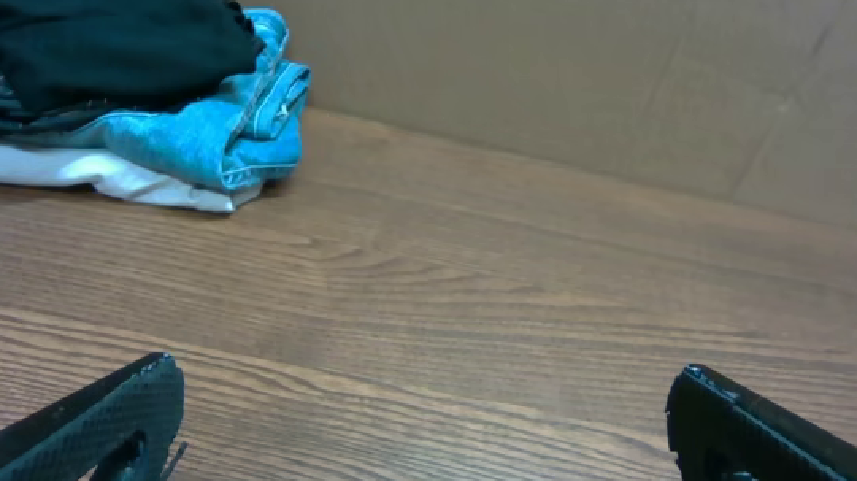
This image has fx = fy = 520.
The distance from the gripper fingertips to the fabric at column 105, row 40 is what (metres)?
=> Approx. 0.366 metres
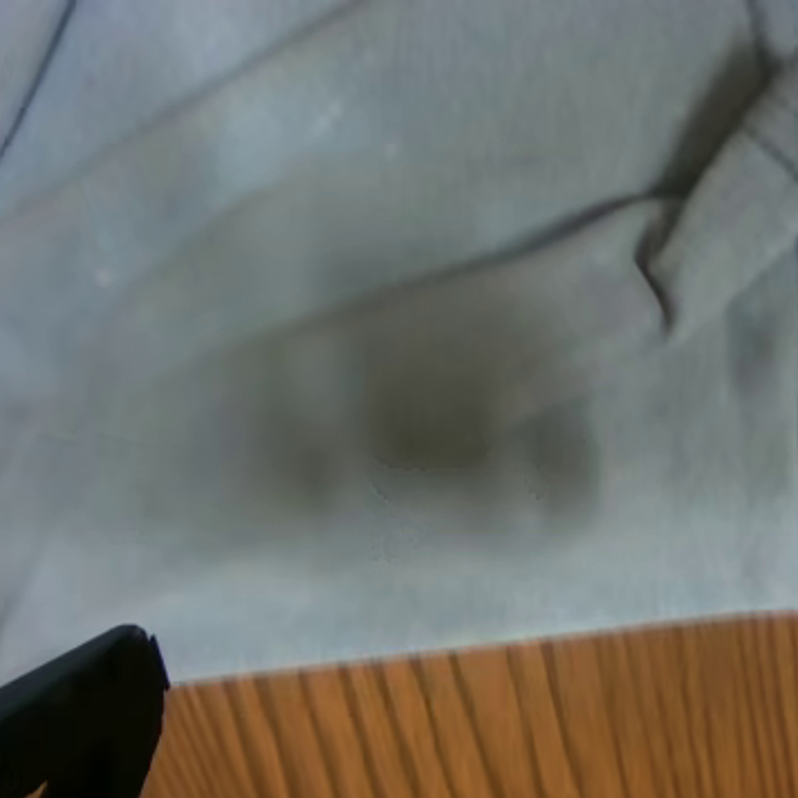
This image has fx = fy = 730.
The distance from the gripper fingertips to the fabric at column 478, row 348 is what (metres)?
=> Approx. 0.066 metres
